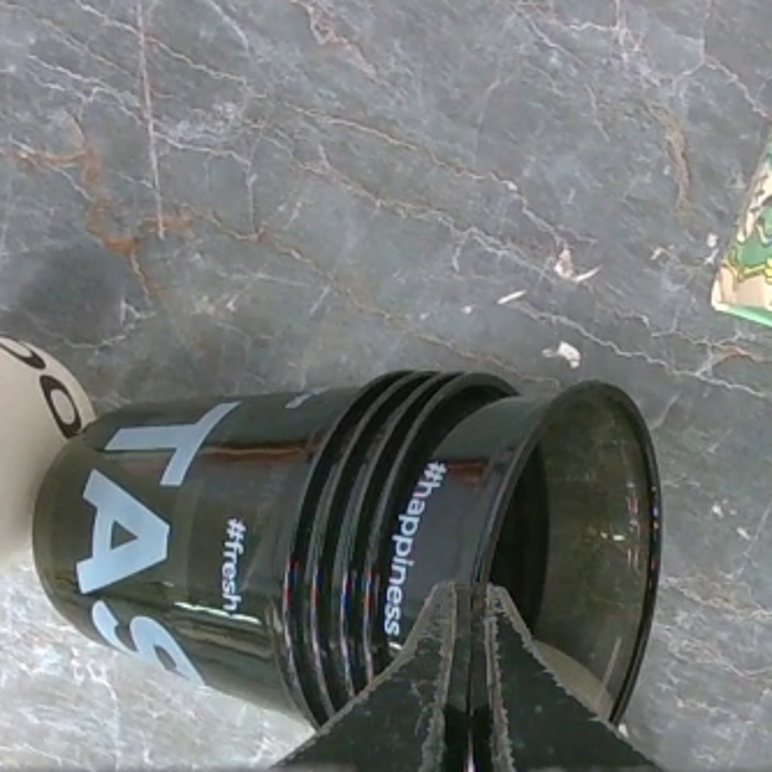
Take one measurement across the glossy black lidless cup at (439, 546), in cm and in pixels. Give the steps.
Physical size ≈ 14.6 cm
Edge pixels: (36, 553), (659, 543)
Size in pixels = sqrt((659 - 36)^2 + (553 - 543)^2) = 623 px
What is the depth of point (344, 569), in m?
0.167
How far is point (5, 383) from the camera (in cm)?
21.5
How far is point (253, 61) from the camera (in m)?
0.252
